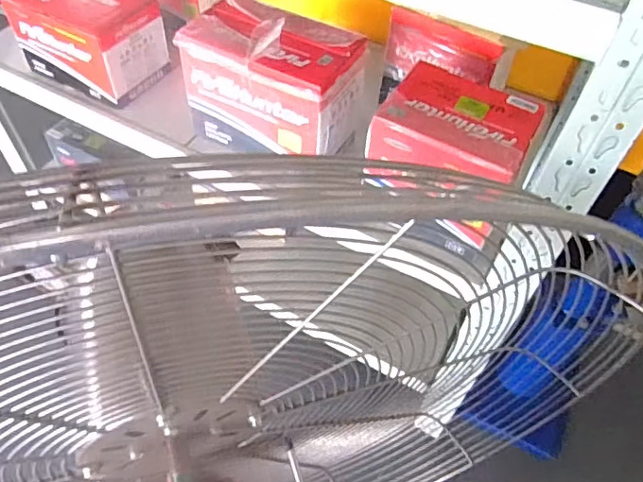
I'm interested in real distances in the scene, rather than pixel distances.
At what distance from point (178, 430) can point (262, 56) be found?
2.221 ft

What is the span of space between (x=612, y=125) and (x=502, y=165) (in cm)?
18.2

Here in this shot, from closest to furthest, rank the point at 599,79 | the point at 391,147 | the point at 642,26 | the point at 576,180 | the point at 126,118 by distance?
the point at 642,26 < the point at 599,79 < the point at 576,180 < the point at 391,147 < the point at 126,118

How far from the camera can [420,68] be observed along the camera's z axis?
0.883 m

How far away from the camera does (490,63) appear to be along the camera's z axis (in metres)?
0.993

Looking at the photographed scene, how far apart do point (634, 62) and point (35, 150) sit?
1.486 meters

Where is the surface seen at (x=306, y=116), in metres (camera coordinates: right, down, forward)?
(-0.026, -0.221, 0.928)

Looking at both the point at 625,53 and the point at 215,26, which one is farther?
the point at 215,26

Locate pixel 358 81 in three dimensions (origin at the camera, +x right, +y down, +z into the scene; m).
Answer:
(0.072, -0.308, 1.007)

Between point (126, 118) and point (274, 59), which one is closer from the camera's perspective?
point (274, 59)

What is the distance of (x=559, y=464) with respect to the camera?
1.486 meters

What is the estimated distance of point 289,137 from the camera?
3.270 feet

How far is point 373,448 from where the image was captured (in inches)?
26.44

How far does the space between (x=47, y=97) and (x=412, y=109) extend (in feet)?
3.092

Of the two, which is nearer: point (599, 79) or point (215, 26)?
point (599, 79)

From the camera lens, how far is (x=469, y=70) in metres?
1.024

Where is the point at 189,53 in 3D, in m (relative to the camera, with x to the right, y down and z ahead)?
(-0.240, -0.343, 0.951)

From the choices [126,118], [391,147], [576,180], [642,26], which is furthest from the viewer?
[126,118]

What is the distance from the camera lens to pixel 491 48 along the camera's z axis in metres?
0.979

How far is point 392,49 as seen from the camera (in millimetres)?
1101

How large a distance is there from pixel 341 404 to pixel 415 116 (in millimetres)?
473

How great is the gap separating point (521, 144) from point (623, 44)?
0.873 feet

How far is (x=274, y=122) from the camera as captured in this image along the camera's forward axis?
0.988 metres
